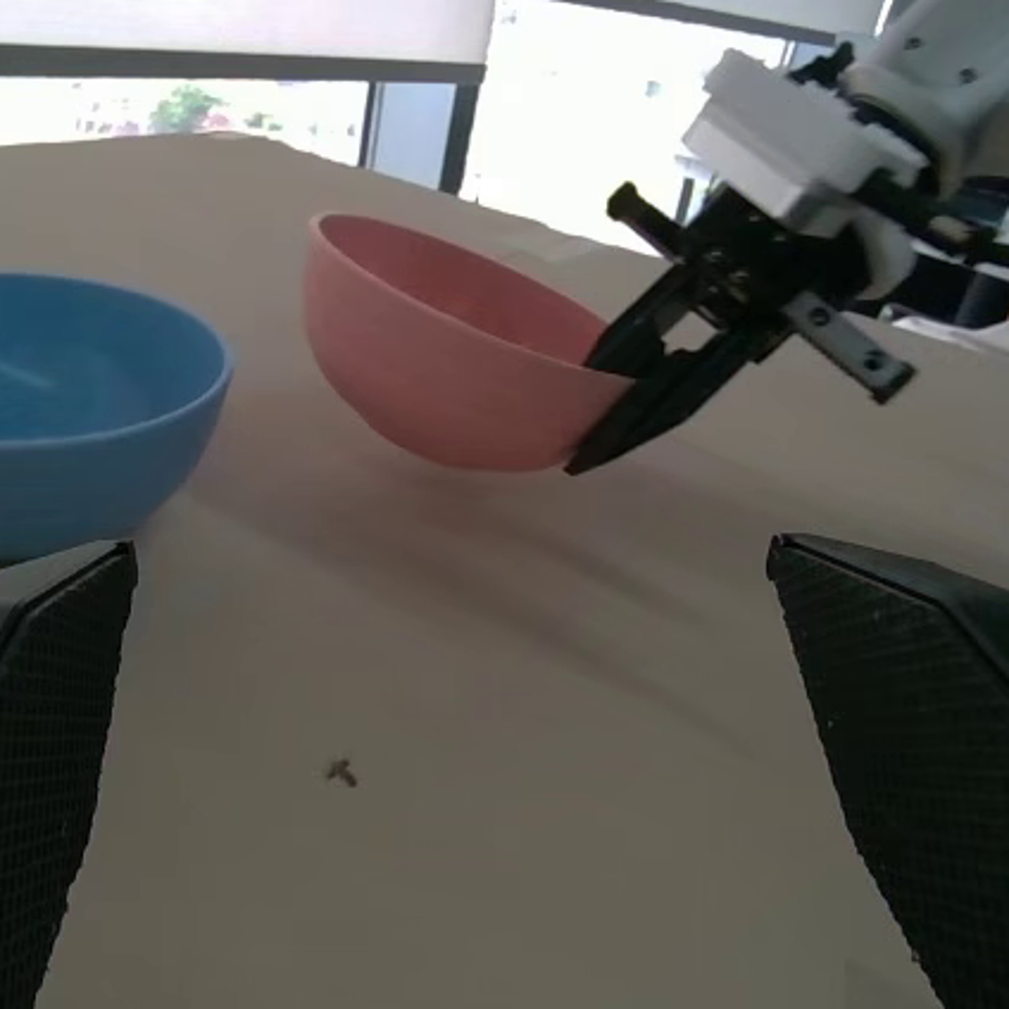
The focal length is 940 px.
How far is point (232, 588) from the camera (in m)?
0.285
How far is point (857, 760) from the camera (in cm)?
8.7
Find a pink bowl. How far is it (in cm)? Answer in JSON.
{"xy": [460, 343], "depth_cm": 30.1}
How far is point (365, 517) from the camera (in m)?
0.327
